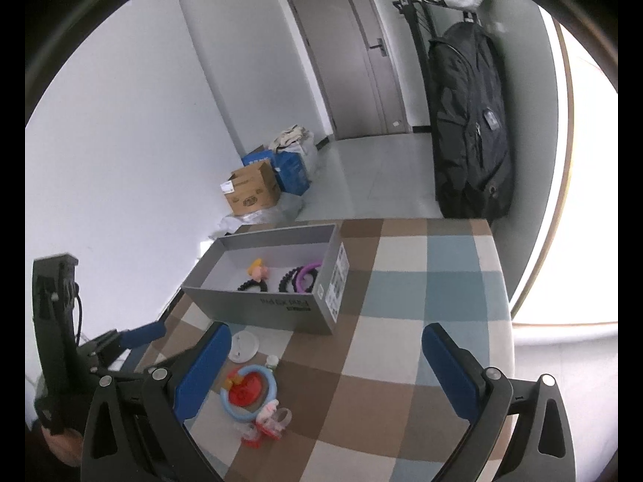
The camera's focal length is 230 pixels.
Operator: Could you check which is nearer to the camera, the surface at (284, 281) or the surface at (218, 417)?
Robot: the surface at (218, 417)
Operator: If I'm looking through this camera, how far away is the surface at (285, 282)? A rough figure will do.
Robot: 279 mm
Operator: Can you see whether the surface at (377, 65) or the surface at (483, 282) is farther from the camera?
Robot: the surface at (377, 65)
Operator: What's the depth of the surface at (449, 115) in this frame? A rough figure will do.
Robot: 299 mm
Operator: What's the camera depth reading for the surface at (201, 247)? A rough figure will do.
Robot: 1066 mm
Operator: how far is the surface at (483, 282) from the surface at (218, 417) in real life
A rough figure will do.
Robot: 299 mm
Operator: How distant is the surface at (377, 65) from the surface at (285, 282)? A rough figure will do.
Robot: 2396 mm
